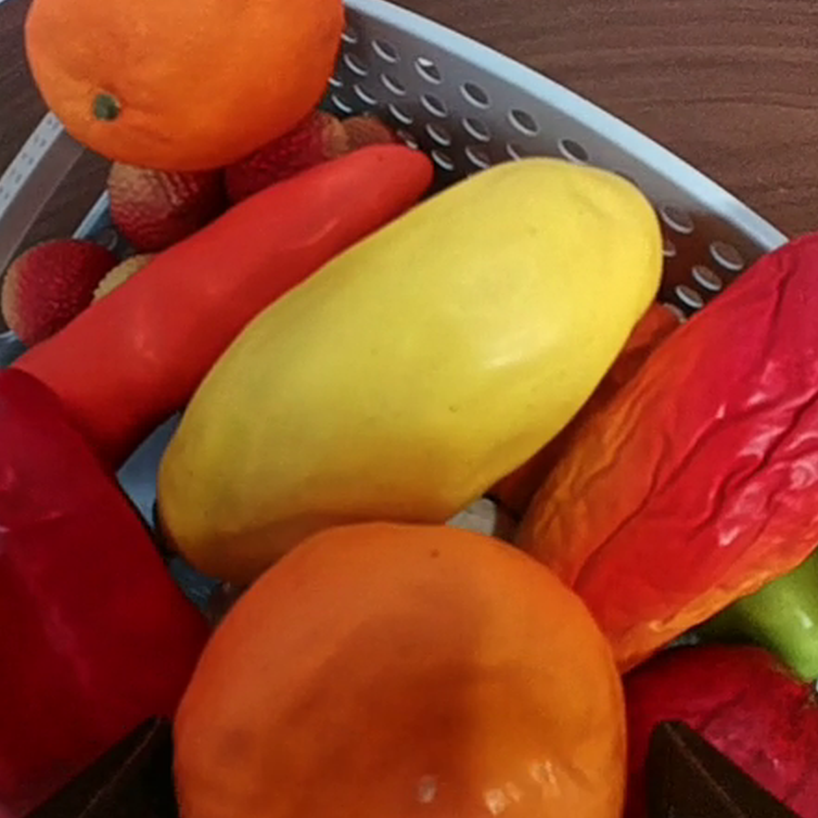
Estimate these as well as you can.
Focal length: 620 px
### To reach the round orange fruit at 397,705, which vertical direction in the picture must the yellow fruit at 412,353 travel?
Down

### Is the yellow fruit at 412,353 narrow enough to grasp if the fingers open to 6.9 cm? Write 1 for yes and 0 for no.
1

